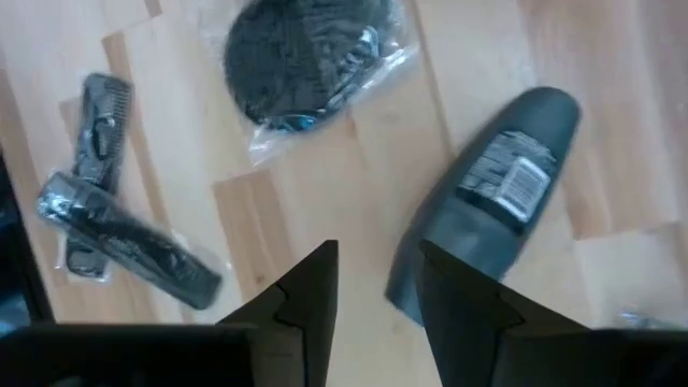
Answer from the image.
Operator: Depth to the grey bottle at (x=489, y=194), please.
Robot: ~0.136 m
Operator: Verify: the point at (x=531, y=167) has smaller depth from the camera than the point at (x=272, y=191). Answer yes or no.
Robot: yes
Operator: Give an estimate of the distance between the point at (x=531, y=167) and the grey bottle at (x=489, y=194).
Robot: ~0.020 m
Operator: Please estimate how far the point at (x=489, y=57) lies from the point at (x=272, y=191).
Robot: ~0.127 m
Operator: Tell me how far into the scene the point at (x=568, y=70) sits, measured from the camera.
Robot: ~0.156 m
